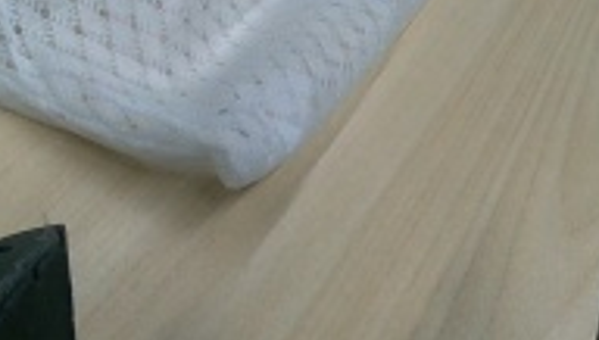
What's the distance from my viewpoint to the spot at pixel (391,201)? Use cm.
approx. 14.2 centimeters

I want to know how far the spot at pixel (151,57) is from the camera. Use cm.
approx. 15.1 centimeters

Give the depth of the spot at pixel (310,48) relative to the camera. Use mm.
approx. 163 millimeters

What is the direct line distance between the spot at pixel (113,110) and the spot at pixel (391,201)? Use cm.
approx. 6.0 centimeters

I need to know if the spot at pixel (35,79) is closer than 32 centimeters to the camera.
yes

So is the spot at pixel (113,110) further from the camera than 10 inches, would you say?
no

